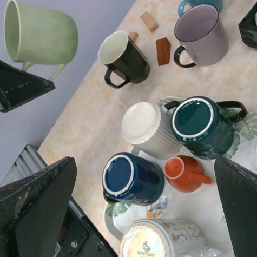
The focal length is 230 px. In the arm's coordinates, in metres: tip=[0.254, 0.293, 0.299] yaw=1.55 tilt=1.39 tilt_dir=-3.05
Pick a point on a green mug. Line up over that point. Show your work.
Green mug: at (38, 32)
Spot straight below the gripper: (236, 214)
Gap right in the image: about -0.176 m
Gap up in the image: about 0.219 m
Image right, in the arm's axes = (cos(yaw), sin(yaw)) = (cos(1.55), sin(1.55)) = (0.021, 1.000)
Image up, in the arm's axes = (-sin(yaw), cos(yaw)) = (-1.000, 0.021)
Move = gap right * image right + gap up * image up = -0.176 * (0.021, 1.000) + 0.219 * (-1.000, 0.021) = (-0.223, -0.171) m
Goal = tip + move = (0.254, 0.293) + (-0.223, -0.171) = (0.031, 0.122) m
Distance to move = sqrt((-0.223)^2 + (-0.171)^2) = 0.281 m
Lined up before the move (within 0.02 m)? 0.281 >= 0.02, so no
